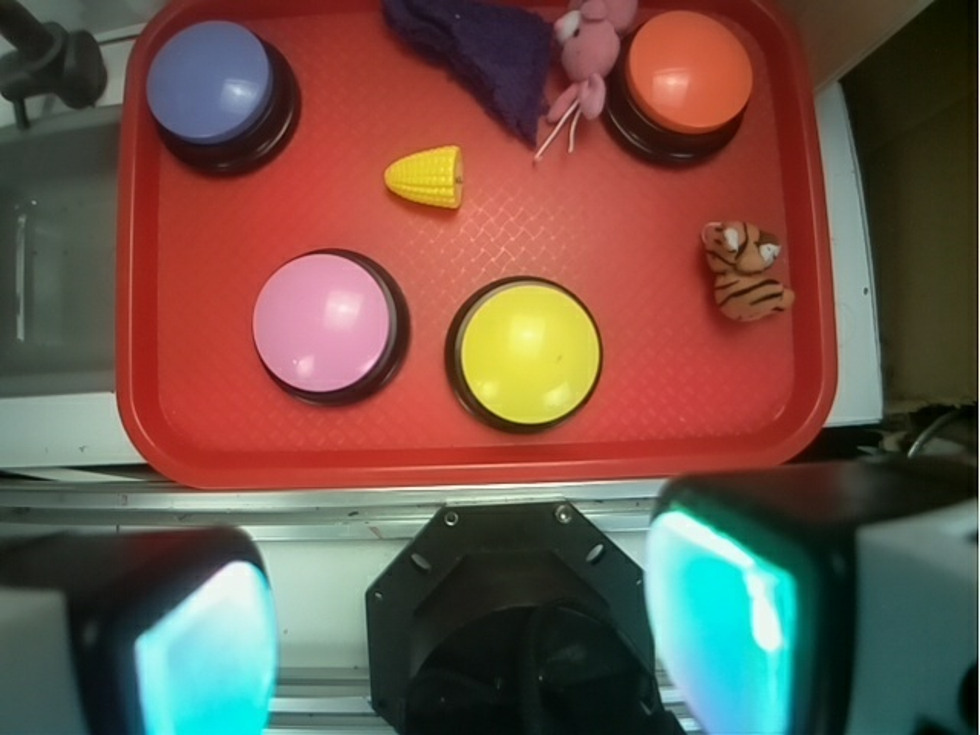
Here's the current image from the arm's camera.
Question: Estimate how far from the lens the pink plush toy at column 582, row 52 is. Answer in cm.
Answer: 26.6 cm

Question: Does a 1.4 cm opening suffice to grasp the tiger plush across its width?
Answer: nope

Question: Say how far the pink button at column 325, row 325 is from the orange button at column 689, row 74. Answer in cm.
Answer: 23.3 cm

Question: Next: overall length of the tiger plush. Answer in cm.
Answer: 5.2 cm

